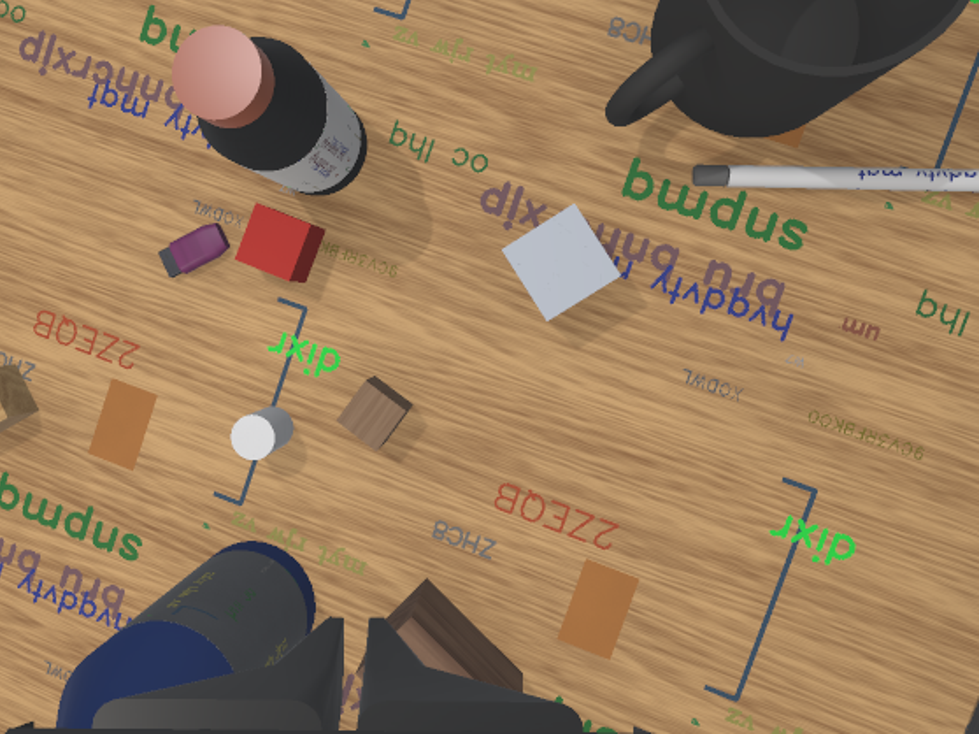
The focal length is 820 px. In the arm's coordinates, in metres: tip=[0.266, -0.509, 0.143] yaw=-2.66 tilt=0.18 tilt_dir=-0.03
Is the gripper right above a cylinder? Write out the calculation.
Cylinder: at (262, 432)
Going straight down, the gripper lands at: (460, 445)
Offset right in the picture ~ -0.085 m
Offset up in the picture ~ 0.007 m
Picture right, in the arm's axes = (cos(yaw), sin(yaw)) = (cos(-2.66), sin(-2.66)) = (-0.886, -0.463)
Picture up, in the arm's axes = (-sin(yaw), cos(yaw)) = (0.463, -0.886)
Move = offset right * picture right + offset up * picture up = -0.085 * (-0.886, -0.463) + 0.007 * (0.463, -0.886) = (0.079, 0.033) m
New position = tip + move = (0.266, -0.509) + (0.079, 0.033) = (0.345, -0.476) m
Length of the move = sqrt(0.079**2 + 0.033**2) = 0.086 m
Lined up (within 0.02 m)? 0.086 >= 0.02, so no
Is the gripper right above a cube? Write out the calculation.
Cube: at (279, 244)
Going straight down, the gripper lands at: (460, 445)
Offset right in the picture ~ -0.078 m
Offset up in the picture ~ 0.090 m
Picture right, in the arm's axes = (cos(yaw), sin(yaw)) = (cos(-2.66), sin(-2.66)) = (-0.886, -0.463)
Picture up, in the arm's axes = (-sin(yaw), cos(yaw)) = (0.463, -0.886)
Move = offset right * picture right + offset up * picture up = -0.078 * (-0.886, -0.463) + 0.090 * (0.463, -0.886) = (0.111, -0.044) m
New position = tip + move = (0.266, -0.509) + (0.111, -0.044) = (0.377, -0.553) m
Length of the move = sqrt(0.111**2 + (-0.044)**2) = 0.119 m
Lined up (within 0.02 m)? 0.119 >= 0.02, so no
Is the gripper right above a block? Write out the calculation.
Block: at (374, 413)
Going straight down, the gripper lands at: (460, 445)
Offset right in the picture ~ -0.036 m
Offset up in the picture ~ 0.017 m
Picture right, in the arm's axes = (cos(yaw), sin(yaw)) = (cos(-2.66), sin(-2.66)) = (-0.886, -0.463)
Picture up, in the arm's axes = (-sin(yaw), cos(yaw)) = (0.463, -0.886)
Move = offset right * picture right + offset up * picture up = -0.036 * (-0.886, -0.463) + 0.017 * (0.463, -0.886) = (0.040, 0.002) m
New position = tip + move = (0.266, -0.509) + (0.040, 0.002) = (0.306, -0.507) m
Length of the move = sqrt(0.040**2 + 0.002**2) = 0.040 m
Lined up (within 0.02 m)? 0.040 >= 0.02, so no
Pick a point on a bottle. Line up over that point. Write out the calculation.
Bottle: at (199, 631)
Going straight down, the gripper lands at: (460, 445)
Offset right in the picture ~ -0.084 m
Offset up in the picture ~ -0.053 m
Picture right, in the arm's axes = (cos(yaw), sin(yaw)) = (cos(-2.66), sin(-2.66)) = (-0.886, -0.463)
Picture up, in the arm's axes = (-sin(yaw), cos(yaw)) = (0.463, -0.886)
Move = offset right * picture right + offset up * picture up = -0.084 * (-0.886, -0.463) + (-0.053) * (0.463, -0.886) = (0.050, 0.086) m
New position = tip + move = (0.266, -0.509) + (0.050, 0.086) = (0.316, -0.423) m
Length of the move = sqrt(0.050**2 + 0.086**2) = 0.099 m
Lined up already (within 0.02 m)? 0.099 >= 0.02, so no
